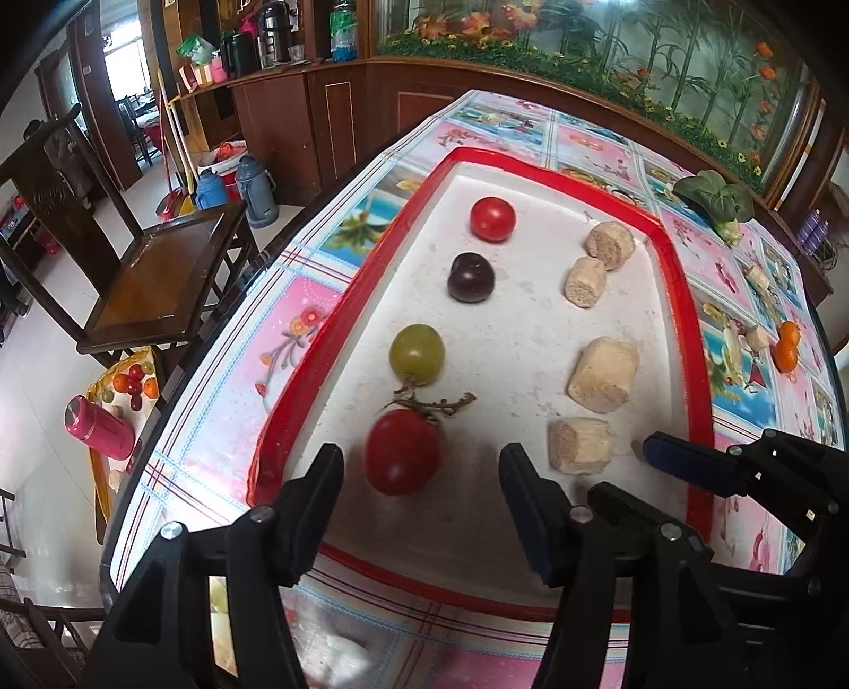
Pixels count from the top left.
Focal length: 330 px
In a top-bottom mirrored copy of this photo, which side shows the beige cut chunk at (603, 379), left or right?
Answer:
right
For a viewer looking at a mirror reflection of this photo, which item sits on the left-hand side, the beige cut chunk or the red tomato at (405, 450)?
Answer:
the beige cut chunk
